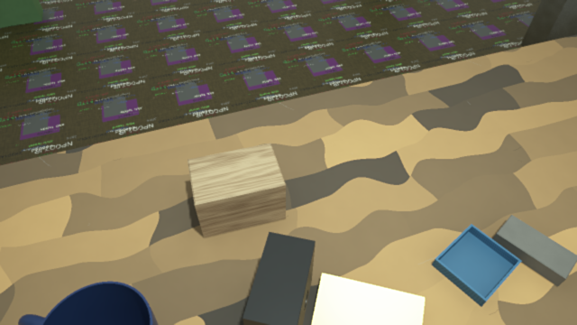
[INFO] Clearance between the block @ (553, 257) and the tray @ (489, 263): 0.6 cm
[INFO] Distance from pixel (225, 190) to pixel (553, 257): 33.3 cm
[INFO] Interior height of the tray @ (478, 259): 1.1 cm
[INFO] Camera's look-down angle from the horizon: 48°
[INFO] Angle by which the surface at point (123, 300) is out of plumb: 4°
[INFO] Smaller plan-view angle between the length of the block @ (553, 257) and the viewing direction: 44°
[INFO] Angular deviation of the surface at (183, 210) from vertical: 90°
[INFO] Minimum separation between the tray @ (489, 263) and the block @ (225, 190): 16.1 cm
